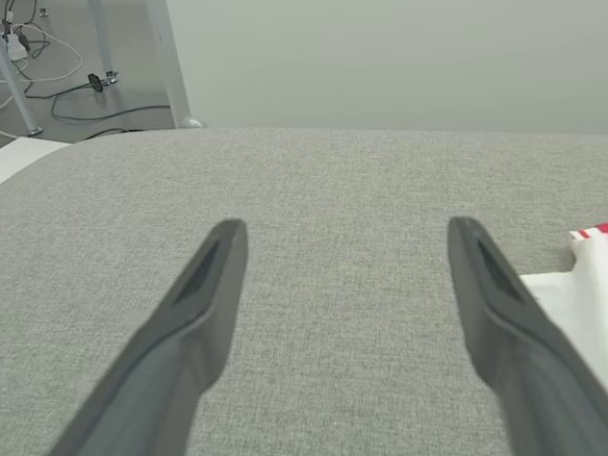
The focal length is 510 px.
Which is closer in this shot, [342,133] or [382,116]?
[342,133]

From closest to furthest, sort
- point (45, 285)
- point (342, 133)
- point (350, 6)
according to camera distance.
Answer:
point (45, 285)
point (342, 133)
point (350, 6)

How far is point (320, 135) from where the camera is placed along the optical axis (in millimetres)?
416

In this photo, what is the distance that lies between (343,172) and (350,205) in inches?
1.69

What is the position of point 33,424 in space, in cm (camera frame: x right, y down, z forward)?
(-11.3, 8.2, 22.0)

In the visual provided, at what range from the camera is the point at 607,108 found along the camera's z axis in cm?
57.3

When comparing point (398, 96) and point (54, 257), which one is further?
point (398, 96)

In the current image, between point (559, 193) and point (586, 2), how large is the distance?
0.326 meters

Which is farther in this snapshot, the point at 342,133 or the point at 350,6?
the point at 350,6

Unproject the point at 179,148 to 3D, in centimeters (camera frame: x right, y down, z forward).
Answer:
(-10.2, -6.7, 42.1)

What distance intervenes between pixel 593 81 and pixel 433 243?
419 millimetres

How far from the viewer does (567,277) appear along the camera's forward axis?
9.37 inches

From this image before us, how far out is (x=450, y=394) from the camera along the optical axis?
0.208 meters

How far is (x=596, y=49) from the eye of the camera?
0.536 metres

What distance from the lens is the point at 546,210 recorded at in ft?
0.972

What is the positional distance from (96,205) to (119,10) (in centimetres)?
224.2

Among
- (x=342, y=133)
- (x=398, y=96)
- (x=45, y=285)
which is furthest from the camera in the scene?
(x=398, y=96)

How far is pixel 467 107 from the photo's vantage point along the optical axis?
24.21 inches

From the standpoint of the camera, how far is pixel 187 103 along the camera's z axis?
0.714m

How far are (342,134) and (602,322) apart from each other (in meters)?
0.256

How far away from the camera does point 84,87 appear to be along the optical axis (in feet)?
5.007

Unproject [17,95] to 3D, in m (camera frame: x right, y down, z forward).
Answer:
(-0.699, -0.326, 1.242)

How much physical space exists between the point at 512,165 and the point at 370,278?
15.6 centimetres
